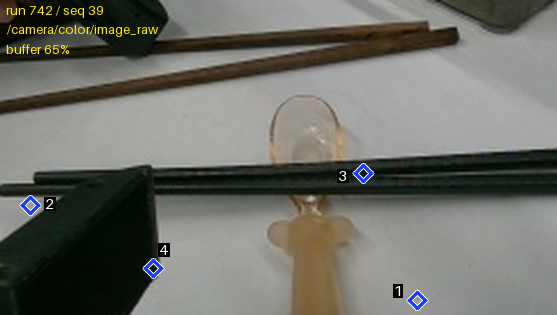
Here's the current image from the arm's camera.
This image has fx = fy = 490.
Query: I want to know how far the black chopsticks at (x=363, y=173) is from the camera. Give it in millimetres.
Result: 169 mm.
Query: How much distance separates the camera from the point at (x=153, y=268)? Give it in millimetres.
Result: 93 mm.
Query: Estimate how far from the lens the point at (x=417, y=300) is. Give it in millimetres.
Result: 146 mm.
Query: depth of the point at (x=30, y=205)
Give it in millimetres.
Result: 200 mm.
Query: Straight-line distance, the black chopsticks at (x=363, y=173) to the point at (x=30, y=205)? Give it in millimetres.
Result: 129 mm.
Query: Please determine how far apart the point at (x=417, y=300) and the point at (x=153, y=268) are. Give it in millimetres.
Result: 87 mm.
